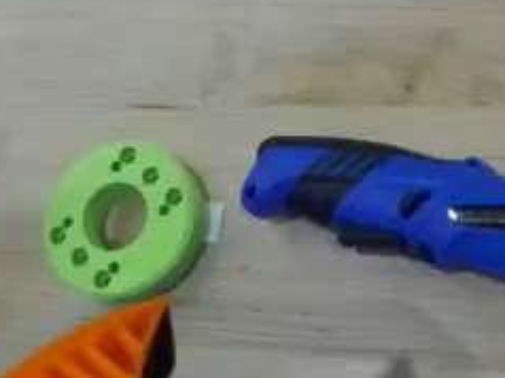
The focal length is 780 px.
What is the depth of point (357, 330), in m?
0.396
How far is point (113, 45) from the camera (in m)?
0.464
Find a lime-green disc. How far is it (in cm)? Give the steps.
Location: (126, 170)
Opposite edges: (45, 221), (206, 221)
Size in pixels = 206 - 45 = 161 px
Actual size ≈ 9.0 cm
Distance from the camera = focal length × actual size / size in pixels = 780 × 9.0 / 161 = 43.6 cm
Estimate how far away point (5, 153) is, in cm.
46.4
